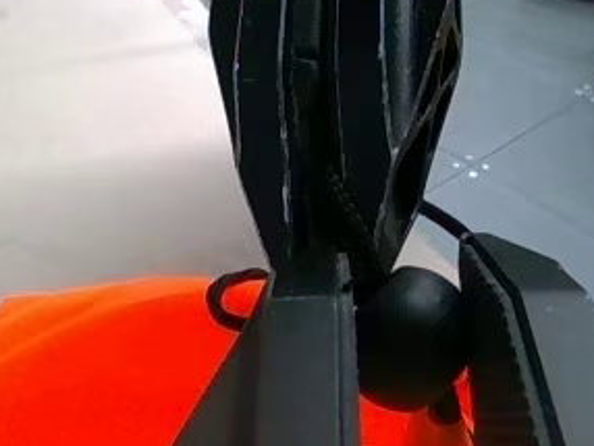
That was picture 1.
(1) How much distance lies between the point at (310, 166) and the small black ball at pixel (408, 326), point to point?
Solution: 25 millimetres
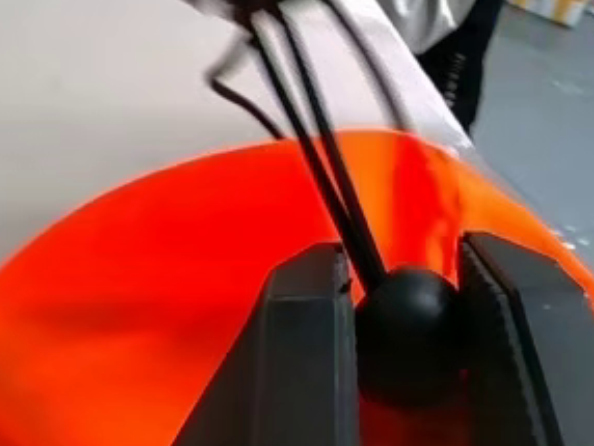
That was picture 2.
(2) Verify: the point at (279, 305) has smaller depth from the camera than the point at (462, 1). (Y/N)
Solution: Y
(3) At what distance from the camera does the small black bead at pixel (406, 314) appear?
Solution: 92 millimetres
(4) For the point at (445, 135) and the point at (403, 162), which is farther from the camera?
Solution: The point at (445, 135)
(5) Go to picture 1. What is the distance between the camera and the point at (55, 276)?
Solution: 283 millimetres
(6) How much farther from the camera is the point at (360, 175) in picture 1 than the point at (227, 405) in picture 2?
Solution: 33 millimetres
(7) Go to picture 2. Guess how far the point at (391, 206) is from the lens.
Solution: 124 millimetres
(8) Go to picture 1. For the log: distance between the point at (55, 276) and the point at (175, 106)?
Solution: 118 millimetres
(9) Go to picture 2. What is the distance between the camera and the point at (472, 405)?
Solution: 89 millimetres
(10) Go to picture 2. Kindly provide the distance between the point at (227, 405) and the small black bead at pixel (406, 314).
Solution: 29 millimetres
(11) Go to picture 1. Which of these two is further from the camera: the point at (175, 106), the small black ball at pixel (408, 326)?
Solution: The point at (175, 106)
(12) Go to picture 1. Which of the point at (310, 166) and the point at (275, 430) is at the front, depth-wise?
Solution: The point at (275, 430)
